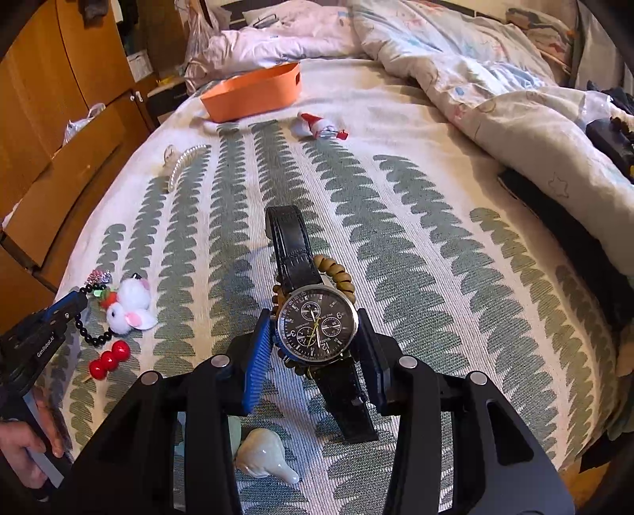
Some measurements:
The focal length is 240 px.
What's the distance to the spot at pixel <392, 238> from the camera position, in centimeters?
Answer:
Its depth is about 18.7 centimeters.
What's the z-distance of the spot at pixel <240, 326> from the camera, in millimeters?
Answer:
Depth: 172 millimeters.
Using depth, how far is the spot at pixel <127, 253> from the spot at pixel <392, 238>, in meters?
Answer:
~0.295 meters
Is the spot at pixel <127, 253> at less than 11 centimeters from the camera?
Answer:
No
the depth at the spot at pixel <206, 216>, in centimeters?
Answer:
Around 25.0 centimeters.
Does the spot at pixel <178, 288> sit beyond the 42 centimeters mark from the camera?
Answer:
No
